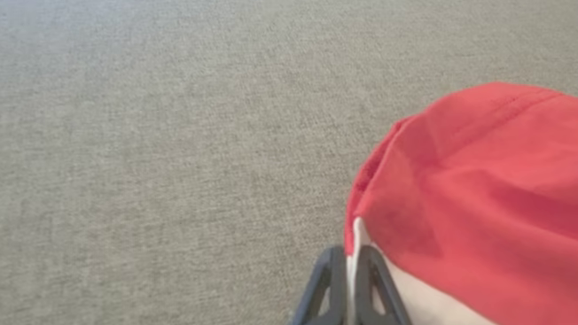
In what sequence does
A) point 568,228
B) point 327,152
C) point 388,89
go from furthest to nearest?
point 388,89
point 327,152
point 568,228

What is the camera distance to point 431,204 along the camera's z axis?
120 mm

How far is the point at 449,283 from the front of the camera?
0.348 ft

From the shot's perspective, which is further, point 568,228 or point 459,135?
point 459,135

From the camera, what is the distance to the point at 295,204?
0.458ft

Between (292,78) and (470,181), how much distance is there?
0.09 meters

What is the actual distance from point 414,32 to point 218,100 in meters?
0.12

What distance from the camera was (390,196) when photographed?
0.12 m

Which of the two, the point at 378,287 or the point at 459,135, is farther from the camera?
the point at 459,135

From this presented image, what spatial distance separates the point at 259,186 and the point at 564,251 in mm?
93

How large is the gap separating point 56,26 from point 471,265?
0.21 m

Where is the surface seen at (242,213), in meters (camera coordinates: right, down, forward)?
(-0.014, 0.016, 0.137)

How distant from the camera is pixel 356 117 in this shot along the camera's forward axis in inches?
6.78

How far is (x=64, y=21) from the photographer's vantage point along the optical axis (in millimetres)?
222

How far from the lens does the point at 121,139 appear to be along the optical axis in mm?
160

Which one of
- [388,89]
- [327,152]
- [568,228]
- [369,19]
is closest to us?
[568,228]

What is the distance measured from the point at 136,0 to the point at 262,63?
89 mm

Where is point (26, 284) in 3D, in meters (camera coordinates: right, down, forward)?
(-0.069, 0.032, 0.119)

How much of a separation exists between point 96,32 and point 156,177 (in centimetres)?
10.3

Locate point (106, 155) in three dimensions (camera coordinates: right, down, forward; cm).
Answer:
(-6.0, -0.2, 15.4)

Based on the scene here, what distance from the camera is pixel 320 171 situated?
0.493 feet

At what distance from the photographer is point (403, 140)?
0.425 feet

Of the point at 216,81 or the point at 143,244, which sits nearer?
the point at 143,244
